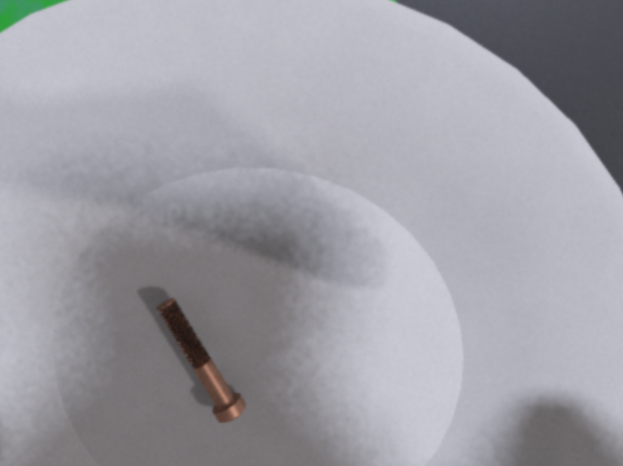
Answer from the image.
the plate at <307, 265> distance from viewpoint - 126 millimetres
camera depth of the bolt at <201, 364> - 128 millimetres
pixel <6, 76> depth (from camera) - 104 millimetres
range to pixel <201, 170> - 121 millimetres
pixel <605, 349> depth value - 114 millimetres
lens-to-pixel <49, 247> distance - 124 millimetres
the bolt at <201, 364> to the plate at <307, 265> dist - 27 millimetres
